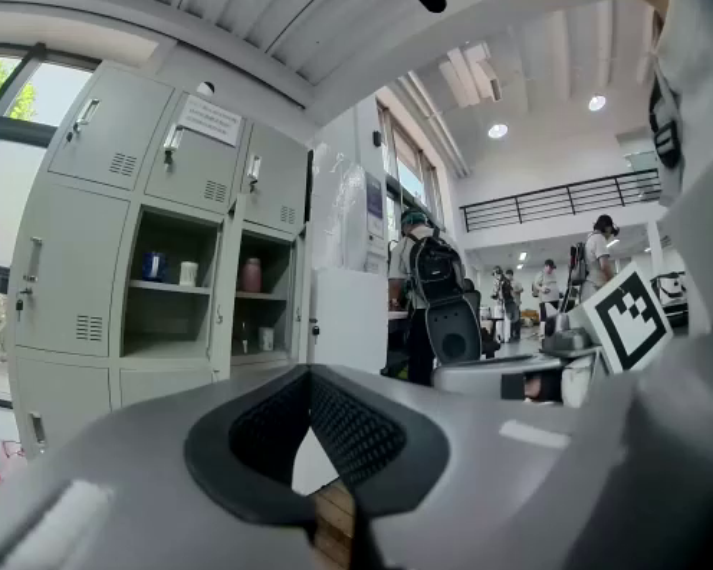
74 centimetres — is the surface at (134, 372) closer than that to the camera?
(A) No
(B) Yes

(B)

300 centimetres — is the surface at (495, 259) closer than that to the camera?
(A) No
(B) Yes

(A)

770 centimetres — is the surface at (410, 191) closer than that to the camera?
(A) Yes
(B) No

(A)

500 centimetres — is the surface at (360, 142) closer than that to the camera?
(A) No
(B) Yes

(B)

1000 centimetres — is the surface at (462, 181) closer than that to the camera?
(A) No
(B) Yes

(B)

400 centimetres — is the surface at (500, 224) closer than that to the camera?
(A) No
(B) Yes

(A)

